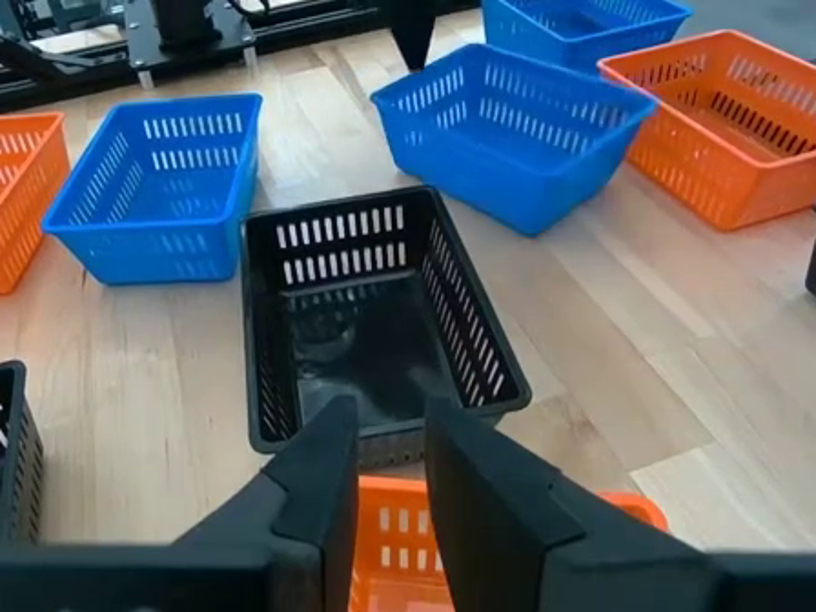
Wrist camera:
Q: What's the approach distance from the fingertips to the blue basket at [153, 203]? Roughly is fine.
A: roughly 358 mm
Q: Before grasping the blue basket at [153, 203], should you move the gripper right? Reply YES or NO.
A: NO
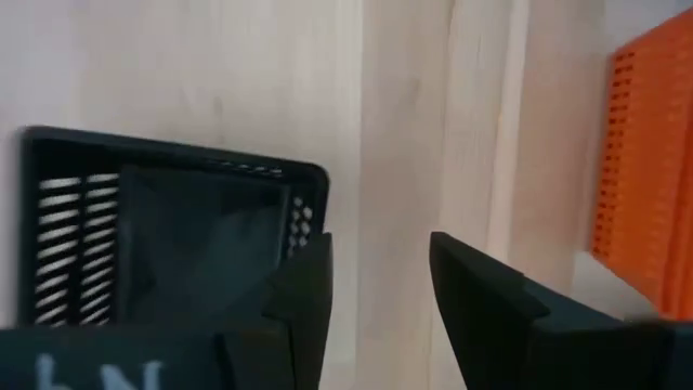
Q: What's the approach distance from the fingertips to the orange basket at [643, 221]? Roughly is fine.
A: roughly 71 mm
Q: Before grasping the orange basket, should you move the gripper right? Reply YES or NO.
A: YES
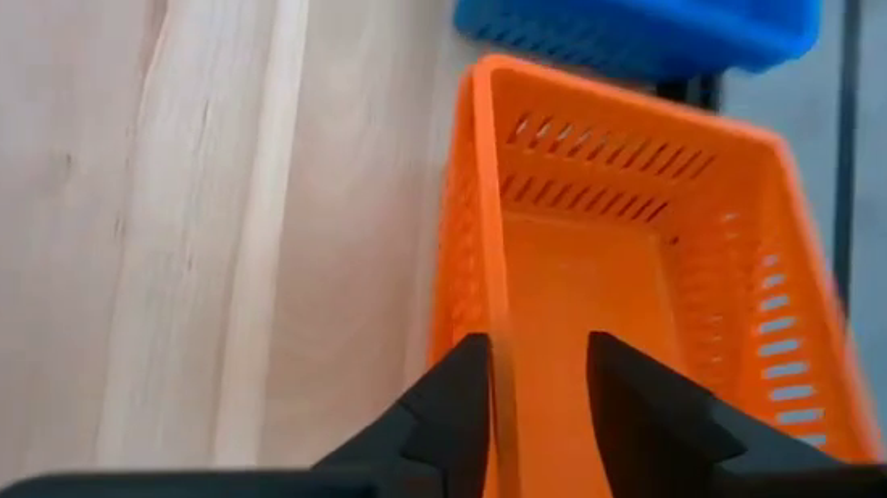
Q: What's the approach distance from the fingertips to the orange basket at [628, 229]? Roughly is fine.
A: roughly 110 mm
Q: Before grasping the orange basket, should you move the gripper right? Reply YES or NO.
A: YES
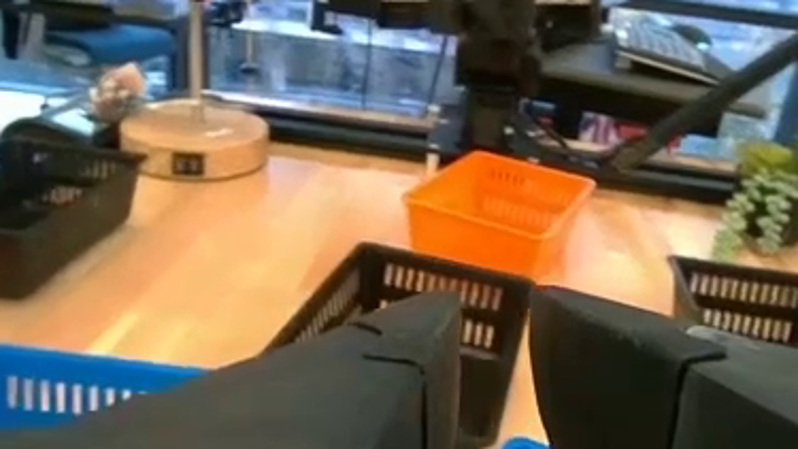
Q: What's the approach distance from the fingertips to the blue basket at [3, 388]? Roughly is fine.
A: roughly 163 mm
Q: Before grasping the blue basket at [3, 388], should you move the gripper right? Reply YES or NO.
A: NO
